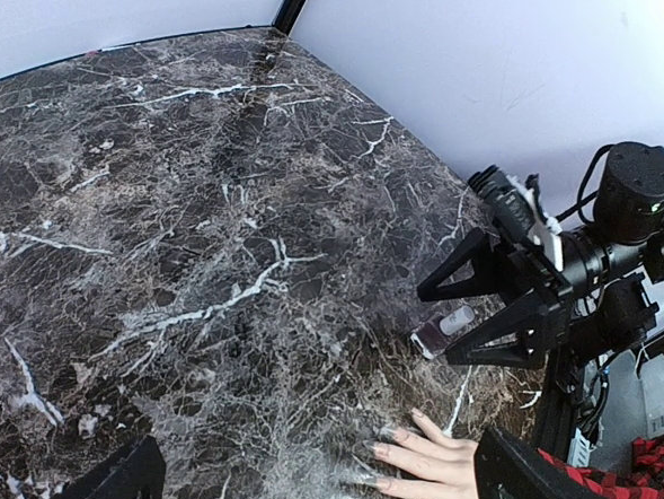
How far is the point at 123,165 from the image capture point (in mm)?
320

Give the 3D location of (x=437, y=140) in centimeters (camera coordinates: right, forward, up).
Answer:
(19.9, 68.8, 20.3)

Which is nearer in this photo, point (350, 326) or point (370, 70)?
point (350, 326)

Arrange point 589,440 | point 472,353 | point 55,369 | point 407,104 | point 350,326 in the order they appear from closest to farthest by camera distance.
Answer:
point 55,369
point 472,353
point 350,326
point 589,440
point 407,104

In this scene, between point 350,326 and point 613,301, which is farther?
point 613,301

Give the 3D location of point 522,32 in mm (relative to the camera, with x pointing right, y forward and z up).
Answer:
(314, 511, 351)

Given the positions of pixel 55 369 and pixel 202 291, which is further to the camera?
pixel 202 291

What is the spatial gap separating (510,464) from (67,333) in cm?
26.5

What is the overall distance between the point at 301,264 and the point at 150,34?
0.44m

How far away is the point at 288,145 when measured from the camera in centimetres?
44.9

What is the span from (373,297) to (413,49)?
1.612ft

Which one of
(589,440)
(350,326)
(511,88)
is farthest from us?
(511,88)

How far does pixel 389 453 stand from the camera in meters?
0.25

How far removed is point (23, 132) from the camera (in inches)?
10.97

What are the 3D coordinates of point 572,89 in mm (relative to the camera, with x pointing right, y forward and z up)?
(392, 510, 258)

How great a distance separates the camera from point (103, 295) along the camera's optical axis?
0.808 feet

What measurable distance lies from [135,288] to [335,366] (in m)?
0.17

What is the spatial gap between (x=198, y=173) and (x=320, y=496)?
303 mm

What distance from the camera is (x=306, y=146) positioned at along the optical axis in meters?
0.47

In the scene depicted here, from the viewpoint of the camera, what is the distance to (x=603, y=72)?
467 millimetres

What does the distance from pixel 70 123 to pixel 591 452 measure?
739 millimetres

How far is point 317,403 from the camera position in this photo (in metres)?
0.28

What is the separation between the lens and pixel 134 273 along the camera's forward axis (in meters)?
0.27
